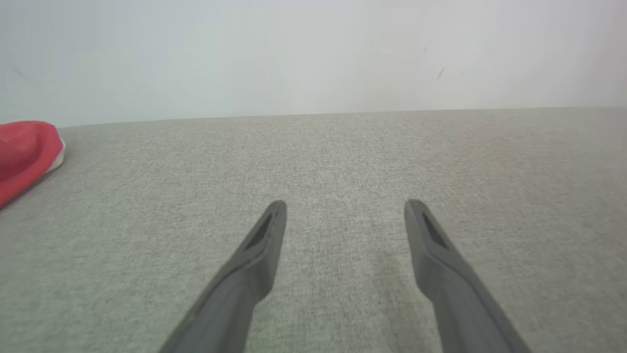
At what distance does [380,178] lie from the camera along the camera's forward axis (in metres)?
0.175

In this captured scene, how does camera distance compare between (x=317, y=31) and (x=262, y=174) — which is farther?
(x=317, y=31)

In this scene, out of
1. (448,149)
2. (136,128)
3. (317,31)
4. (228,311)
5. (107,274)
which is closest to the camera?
(228,311)

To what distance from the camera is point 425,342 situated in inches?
3.60

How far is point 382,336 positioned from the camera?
0.095m

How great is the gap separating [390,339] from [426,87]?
44.7cm

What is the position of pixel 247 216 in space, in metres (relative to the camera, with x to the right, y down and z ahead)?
(-0.033, 0.020, 0.151)

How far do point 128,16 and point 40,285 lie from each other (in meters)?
0.381

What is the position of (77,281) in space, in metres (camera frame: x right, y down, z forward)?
(-0.097, 0.043, 0.123)

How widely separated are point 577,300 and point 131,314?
171 millimetres

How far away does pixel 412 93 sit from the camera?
46.7cm

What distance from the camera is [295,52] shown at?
426 mm

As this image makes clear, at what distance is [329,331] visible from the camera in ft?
0.321

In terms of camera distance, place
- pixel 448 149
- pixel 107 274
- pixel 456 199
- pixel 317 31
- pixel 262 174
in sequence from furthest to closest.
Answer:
pixel 317 31 > pixel 448 149 > pixel 262 174 > pixel 456 199 > pixel 107 274

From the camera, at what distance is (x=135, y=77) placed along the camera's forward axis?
42.6 centimetres

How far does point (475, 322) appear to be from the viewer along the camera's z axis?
2.33 inches

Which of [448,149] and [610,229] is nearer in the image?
[610,229]

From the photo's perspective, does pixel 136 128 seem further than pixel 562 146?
Yes

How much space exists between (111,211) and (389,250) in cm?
14.5

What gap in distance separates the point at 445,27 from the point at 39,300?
504mm

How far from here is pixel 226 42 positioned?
0.414 meters

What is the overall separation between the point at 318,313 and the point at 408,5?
0.436 meters

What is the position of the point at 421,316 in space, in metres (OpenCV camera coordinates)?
(0.039, 0.051, 0.099)
